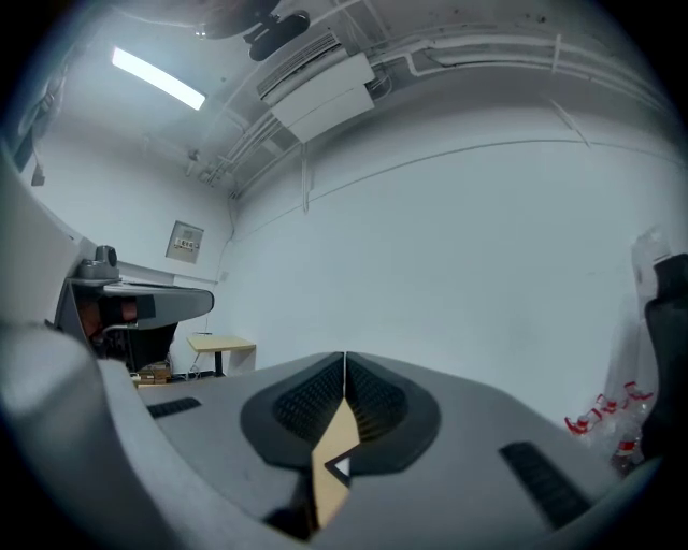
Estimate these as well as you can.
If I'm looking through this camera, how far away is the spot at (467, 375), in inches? 21.6 in
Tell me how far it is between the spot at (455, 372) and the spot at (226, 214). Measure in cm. 295.8 cm
